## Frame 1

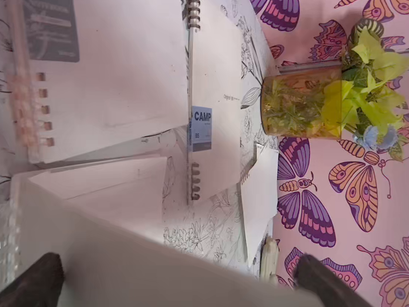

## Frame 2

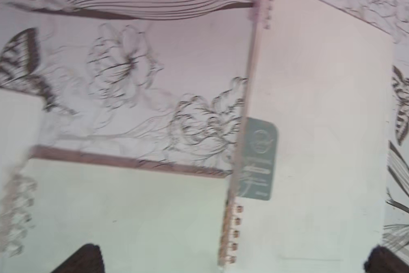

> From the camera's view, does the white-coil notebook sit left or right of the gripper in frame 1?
Left
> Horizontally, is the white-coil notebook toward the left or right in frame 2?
Right
